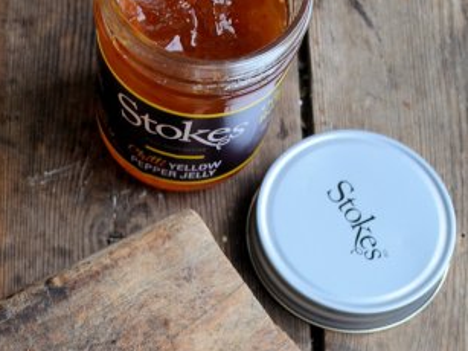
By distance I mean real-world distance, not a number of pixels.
Prompt: Estimate the distance that separates the spot at pixel (180, 64) and the spot at pixel (25, 49).
Response: 110 millimetres

Prompt: How far from the camera would you say the silver metal jar lid @ (351, 231) is?
Response: 734 millimetres

Prompt: So how far away from us is the orange jelly inside jar @ (205, 0) in this picture?
Response: 692 millimetres

Prompt: How far does the spot at pixel (308, 144) sit from the silver metal jar lid @ (351, 231)?
Response: 36 millimetres

Prompt: Guess how far the spot at pixel (180, 64) is from the lens.
Response: 663 millimetres

